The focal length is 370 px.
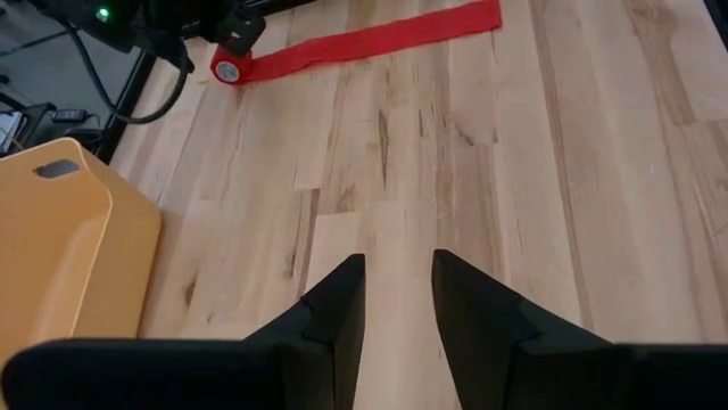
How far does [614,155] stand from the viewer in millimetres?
299

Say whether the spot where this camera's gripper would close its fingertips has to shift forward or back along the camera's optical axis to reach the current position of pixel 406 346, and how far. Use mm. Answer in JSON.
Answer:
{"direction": "forward", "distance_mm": 179}

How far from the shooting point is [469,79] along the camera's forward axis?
1.259 feet

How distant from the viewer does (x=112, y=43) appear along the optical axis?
0.33 meters

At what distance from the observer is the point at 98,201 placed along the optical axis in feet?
1.49

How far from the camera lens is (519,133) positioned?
1.105 ft

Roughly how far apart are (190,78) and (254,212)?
0.30 meters

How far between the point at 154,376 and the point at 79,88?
11.205ft

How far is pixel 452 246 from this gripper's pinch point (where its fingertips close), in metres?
0.21

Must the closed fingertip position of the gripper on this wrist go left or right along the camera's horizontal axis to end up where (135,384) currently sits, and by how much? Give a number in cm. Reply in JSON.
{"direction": "left", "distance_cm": 3.3}

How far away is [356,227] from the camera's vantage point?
35.1 cm

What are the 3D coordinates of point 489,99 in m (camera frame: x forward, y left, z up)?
(0.364, -0.122, 0.108)

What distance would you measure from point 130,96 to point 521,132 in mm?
585

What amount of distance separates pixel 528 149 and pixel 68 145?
44.8 cm

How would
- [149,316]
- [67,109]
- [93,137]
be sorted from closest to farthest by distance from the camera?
1. [149,316]
2. [93,137]
3. [67,109]

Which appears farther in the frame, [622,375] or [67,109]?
[67,109]

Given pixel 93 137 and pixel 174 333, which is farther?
pixel 93 137

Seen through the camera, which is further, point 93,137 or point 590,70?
point 93,137

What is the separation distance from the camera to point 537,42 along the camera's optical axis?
0.38 metres

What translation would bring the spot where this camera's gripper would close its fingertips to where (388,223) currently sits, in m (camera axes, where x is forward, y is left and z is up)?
(0.231, -0.010, 0.005)

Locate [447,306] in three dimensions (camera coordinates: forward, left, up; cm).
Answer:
(9.3, -2.0, -2.5)

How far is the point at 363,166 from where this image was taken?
379 millimetres

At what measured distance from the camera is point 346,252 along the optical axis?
13.50 inches

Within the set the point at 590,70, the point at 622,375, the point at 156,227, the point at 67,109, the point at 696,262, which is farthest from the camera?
the point at 67,109

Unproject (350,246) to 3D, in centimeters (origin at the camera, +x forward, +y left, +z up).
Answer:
(34.4, 1.5, -3.5)

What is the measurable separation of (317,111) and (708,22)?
14.98 inches

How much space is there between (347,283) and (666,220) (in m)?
0.29
